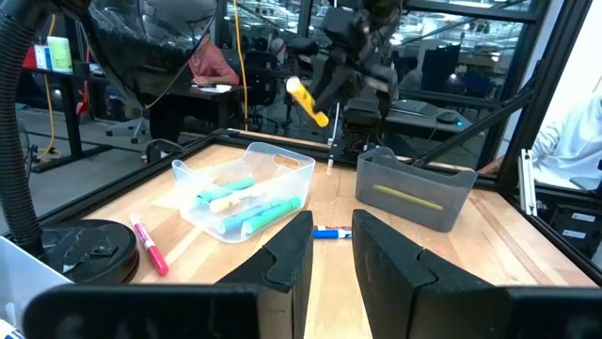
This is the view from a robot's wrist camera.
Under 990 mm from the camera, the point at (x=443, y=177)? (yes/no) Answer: yes
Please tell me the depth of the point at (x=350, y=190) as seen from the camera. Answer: 622 mm
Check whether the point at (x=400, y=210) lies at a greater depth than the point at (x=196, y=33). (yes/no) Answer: yes
